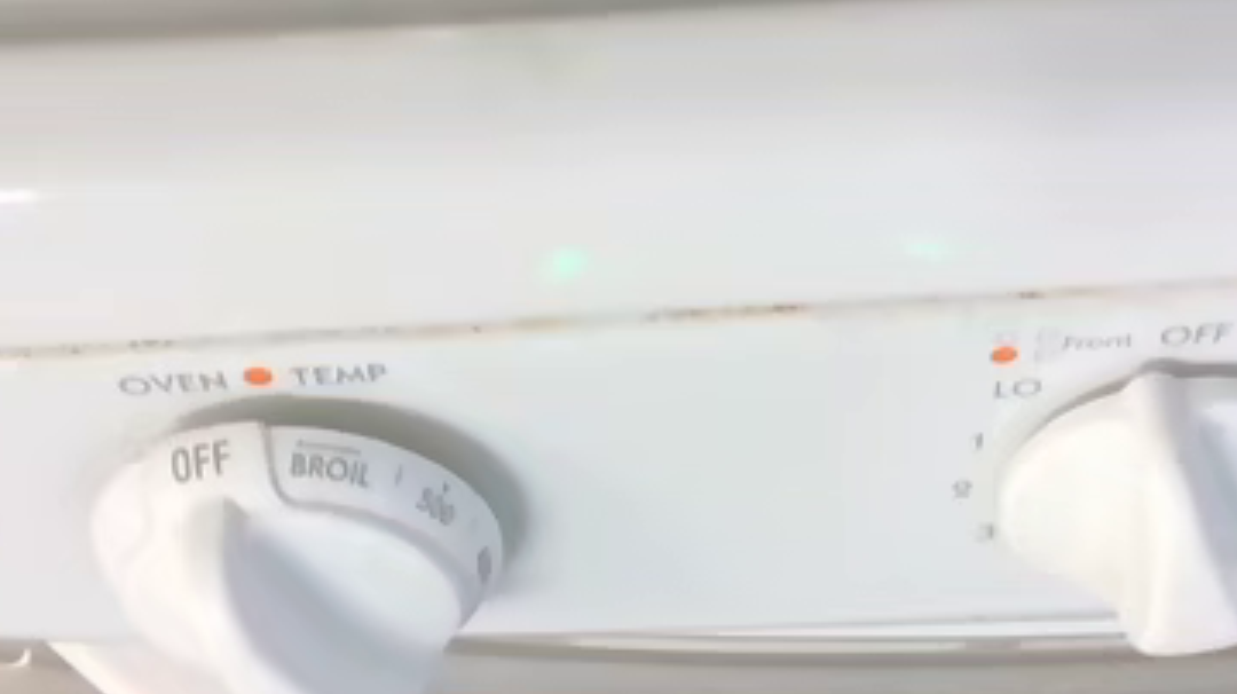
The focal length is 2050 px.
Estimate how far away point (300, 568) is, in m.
0.292
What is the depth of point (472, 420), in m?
0.299
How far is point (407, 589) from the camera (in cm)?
30.0
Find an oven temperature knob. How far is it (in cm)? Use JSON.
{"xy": [304, 544], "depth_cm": 29.0}
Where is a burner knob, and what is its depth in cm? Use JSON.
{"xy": [1180, 493], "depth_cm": 28.6}
